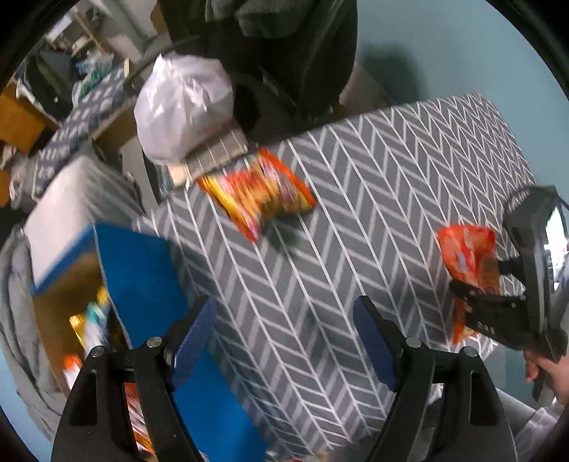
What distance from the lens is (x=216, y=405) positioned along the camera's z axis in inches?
6.24

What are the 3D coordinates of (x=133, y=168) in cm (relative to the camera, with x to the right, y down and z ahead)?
(-88.8, -42.6, 102.5)

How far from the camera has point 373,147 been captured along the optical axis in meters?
0.23

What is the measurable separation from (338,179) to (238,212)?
0.387 ft

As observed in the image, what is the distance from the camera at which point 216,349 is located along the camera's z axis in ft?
0.69

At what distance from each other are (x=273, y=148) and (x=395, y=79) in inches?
21.88

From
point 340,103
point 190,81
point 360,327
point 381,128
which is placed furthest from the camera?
point 340,103

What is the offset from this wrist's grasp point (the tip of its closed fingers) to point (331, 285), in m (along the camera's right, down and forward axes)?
(0.048, 0.011, 0.081)

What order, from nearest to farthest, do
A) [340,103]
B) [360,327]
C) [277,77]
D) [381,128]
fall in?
[360,327] < [381,128] < [277,77] < [340,103]

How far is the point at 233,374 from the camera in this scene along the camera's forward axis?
0.21 meters

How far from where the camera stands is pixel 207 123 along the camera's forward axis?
1.279ft

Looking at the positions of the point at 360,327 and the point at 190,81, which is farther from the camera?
the point at 190,81

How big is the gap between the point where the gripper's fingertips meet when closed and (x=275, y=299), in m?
0.09

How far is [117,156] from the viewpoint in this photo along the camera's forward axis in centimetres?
103.7

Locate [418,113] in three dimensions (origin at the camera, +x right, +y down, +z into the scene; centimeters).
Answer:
(19.1, -17.9, 22.6)

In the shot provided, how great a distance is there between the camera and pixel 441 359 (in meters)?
0.06

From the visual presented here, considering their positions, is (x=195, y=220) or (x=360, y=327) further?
(x=195, y=220)

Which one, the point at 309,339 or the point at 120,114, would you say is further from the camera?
the point at 120,114

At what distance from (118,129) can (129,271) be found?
4.429 feet

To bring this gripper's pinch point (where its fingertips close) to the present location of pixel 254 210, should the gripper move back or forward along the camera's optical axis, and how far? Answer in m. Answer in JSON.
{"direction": "forward", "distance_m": 0.038}

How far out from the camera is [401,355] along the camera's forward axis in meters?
0.07

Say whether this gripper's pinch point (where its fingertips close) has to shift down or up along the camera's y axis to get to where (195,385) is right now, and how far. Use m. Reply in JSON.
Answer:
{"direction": "down", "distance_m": 0.094}

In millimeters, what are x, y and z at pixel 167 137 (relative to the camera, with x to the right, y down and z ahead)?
(-236, -208, 364)

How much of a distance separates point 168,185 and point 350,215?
1.307ft

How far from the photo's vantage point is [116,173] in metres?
0.84

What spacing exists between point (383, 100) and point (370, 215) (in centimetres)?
61.5

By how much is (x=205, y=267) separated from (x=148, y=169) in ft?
1.54
